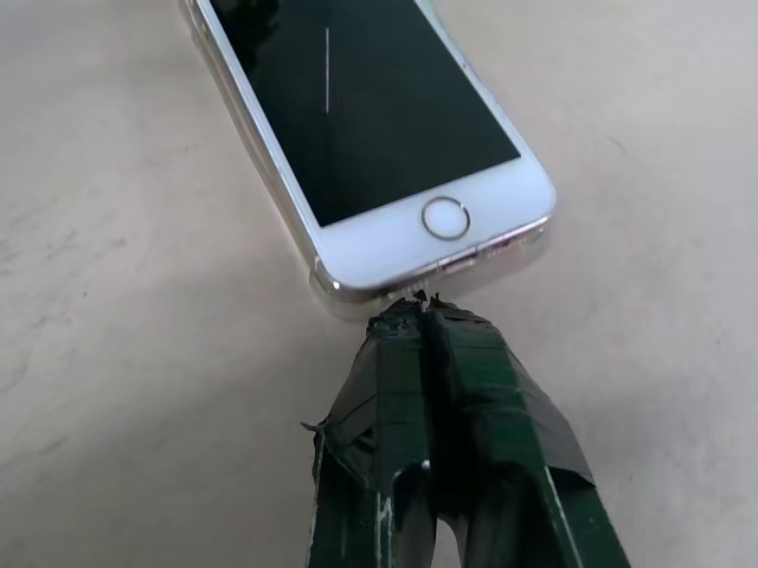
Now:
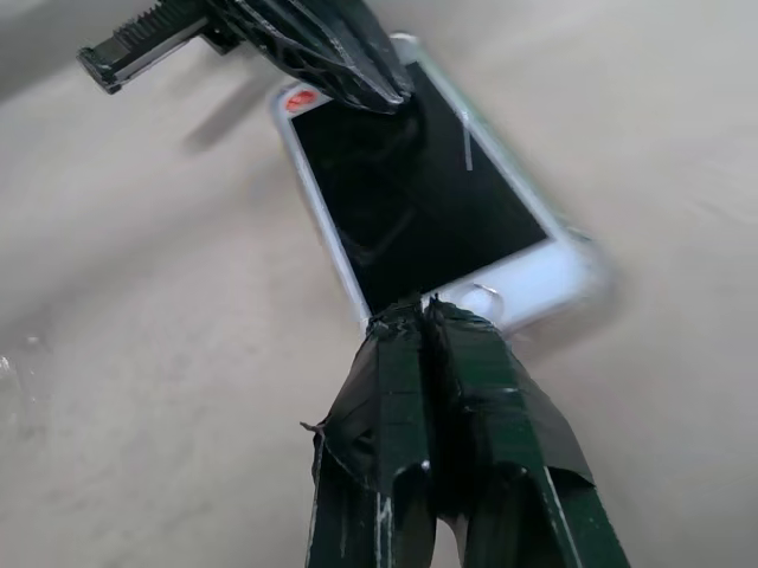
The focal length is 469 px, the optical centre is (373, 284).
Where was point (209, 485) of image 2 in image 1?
[56, 412]
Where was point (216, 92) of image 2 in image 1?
out of view
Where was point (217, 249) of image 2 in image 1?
[63, 116]
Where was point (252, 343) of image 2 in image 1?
[118, 241]
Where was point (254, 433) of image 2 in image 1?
[121, 349]
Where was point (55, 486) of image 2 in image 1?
out of view
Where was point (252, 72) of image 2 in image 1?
out of view
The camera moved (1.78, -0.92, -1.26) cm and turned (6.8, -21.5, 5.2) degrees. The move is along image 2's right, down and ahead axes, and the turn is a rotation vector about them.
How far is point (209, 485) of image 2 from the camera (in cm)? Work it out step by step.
Same point in image 1: (56, 412)
Lens distortion: small
Corrected for the turn = (56, 412) rotated by (-6.8, 21.5, -5.2) degrees = (274, 468)
Shift in x = 274 − 209 = 65 px
Pixels from centre = 274 − 373 = -99 px
Depth = (focal length × move right − pixels from centre × move ahead) ÷ shift = (469 × 1.78 − (-99) × (-1.26)) ÷ 65 = (834.82 − 124.74) ÷ 65 = 710.08 ÷ 65 = 10.9 cm
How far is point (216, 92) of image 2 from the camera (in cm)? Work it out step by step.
Same point in image 1: out of view, so can't triangulate
Depth by eye ≈ 16.7 cm
